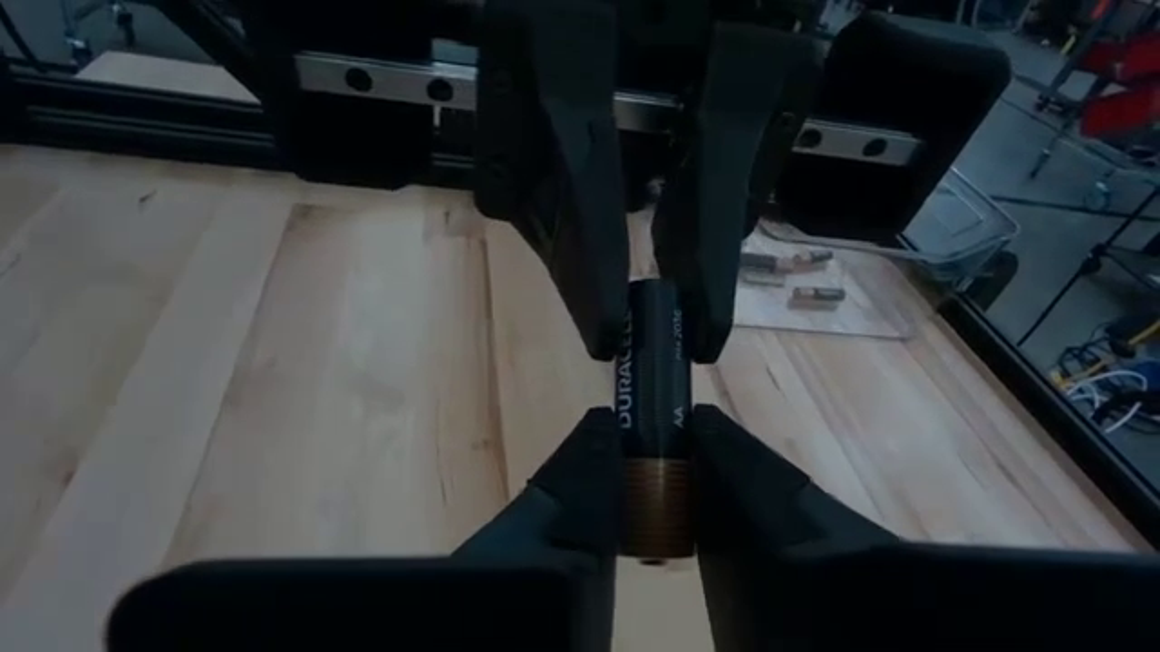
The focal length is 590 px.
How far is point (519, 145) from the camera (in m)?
0.14
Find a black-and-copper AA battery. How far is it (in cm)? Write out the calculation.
Position in the image: (655, 397)
Edge pixels: (651, 279), (656, 558)
Apparent span = √((656 - 651)² + (558 - 279)²) = 279 px
True span ≈ 4.7 cm
Distance from the camera = focal length · true span / apparent span = 590 · 4.7 / 279 = 9.9 cm
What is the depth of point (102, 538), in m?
0.23
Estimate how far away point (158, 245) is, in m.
0.36
